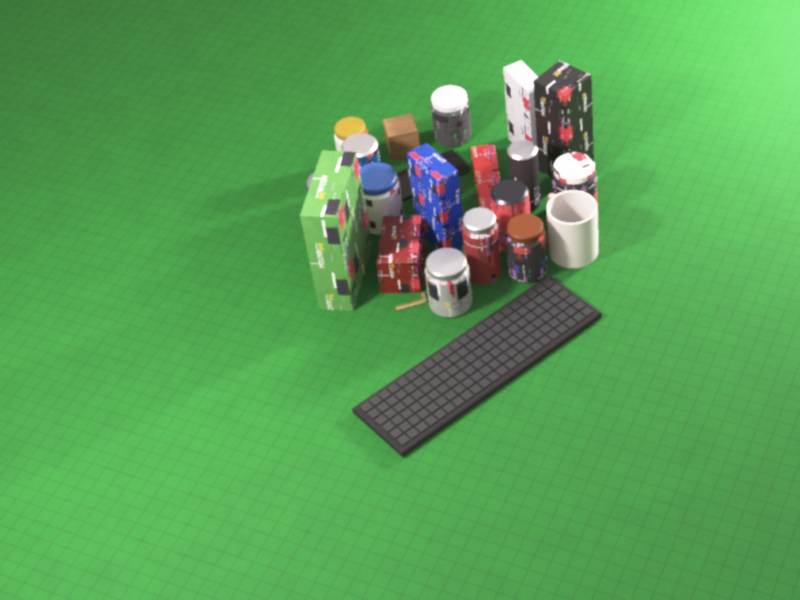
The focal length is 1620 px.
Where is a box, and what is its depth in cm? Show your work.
Position in the image: (336, 230)
Opposite edges: (323, 151), (349, 310)
Apparent size = sqrt((349 - 323)^2 + (310 - 151)^2) = 161 px
Real size ≈ 27.6 cm
Depth = focal length * real size / apparent size = 1620 * 27.6 / 161 = 277.7 cm
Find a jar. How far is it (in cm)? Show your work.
Position in the image: (451, 116)
Opposite edges: (448, 86), (454, 146)
Apparent size = sqrt((454 - 448)^2 + (146 - 86)^2) = 60 px
Real size ≈ 11.5 cm
Depth = focal length * real size / apparent size = 1620 * 11.5 / 60 = 310.5 cm
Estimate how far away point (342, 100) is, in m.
3.21
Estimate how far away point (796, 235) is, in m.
2.81
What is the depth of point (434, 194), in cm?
276.8
